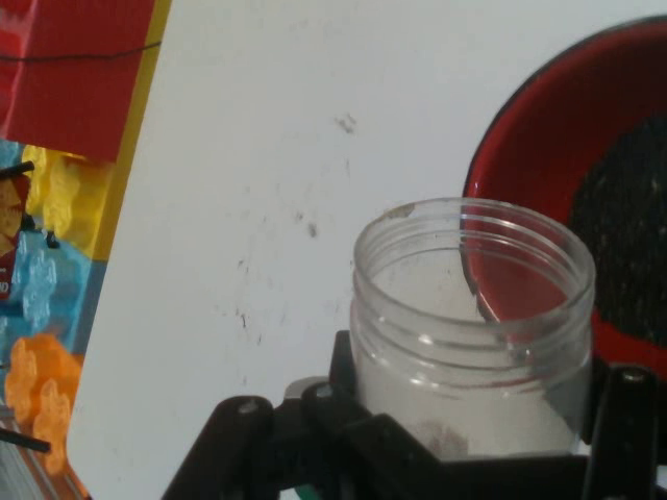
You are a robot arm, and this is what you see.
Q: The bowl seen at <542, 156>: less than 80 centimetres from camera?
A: Yes
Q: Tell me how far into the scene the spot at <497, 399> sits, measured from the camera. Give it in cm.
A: 14.4 centimetres
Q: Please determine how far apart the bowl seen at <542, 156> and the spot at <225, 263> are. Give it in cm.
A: 29.9 centimetres
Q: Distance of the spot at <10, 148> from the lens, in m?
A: 1.084 metres
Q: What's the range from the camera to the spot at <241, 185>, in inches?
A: 20.6 inches
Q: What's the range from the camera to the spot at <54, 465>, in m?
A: 0.839 metres
